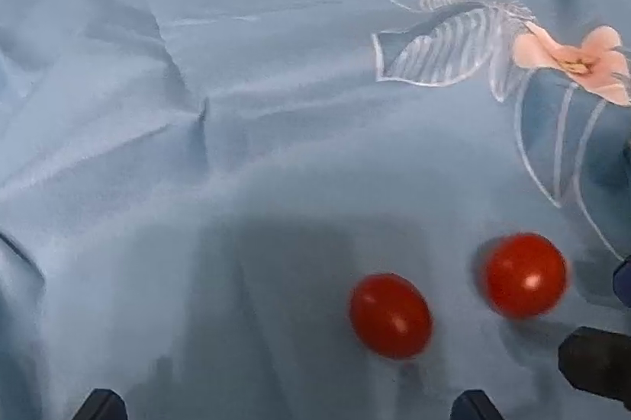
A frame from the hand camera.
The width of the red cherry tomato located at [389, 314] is 2.4 cm.
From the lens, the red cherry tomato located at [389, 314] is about 14.5 cm away.
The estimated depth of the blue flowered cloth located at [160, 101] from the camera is 18.2 cm.
